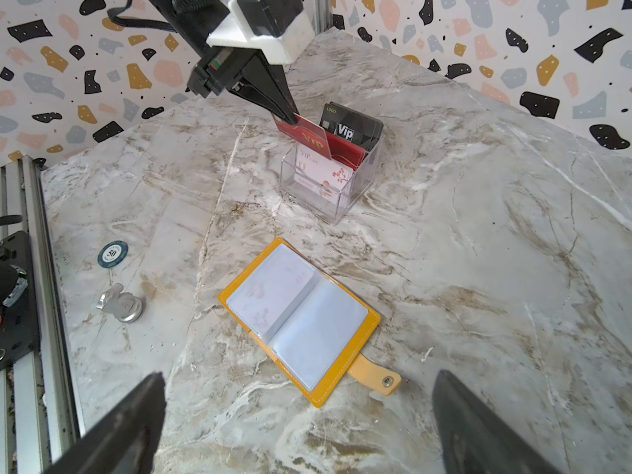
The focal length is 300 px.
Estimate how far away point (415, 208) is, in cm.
39.6
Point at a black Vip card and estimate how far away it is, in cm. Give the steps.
Pixel: (346, 123)
Edge pixels: (323, 110), (378, 138)
Span in pixels = √((378 − 323)² + (138 − 110)²) = 62 px
Real span ≈ 9.0 cm
Distance = focal length × real span ÷ span in pixels = 300 × 9.0 ÷ 62 = 43.5 cm
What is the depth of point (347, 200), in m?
0.392
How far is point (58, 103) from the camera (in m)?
0.567
